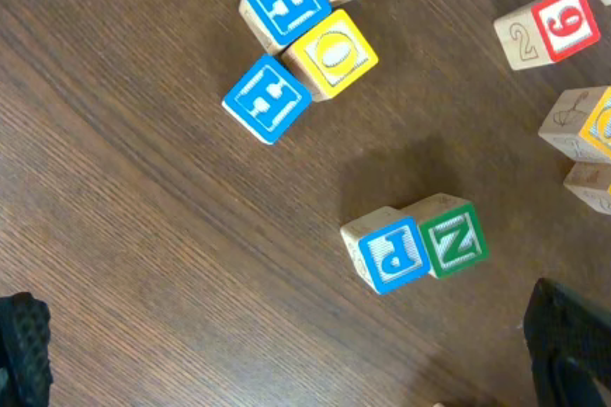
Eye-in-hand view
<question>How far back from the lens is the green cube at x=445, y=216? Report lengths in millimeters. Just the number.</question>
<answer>219</answer>
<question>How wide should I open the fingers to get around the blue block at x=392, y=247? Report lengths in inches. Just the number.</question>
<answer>1.1</answer>
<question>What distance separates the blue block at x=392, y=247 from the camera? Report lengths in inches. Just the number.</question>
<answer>8.5</answer>
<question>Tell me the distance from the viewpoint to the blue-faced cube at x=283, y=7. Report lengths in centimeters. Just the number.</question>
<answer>20.4</answer>
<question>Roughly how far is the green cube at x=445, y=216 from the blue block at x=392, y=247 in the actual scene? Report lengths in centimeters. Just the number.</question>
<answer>3.0</answer>
